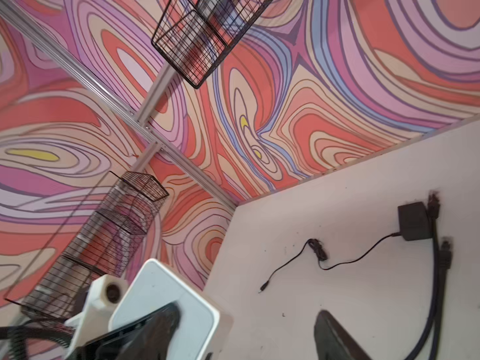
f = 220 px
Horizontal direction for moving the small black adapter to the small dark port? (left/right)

Left.

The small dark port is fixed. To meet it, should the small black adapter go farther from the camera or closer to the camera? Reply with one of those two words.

Closer.

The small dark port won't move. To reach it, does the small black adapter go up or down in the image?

Down.

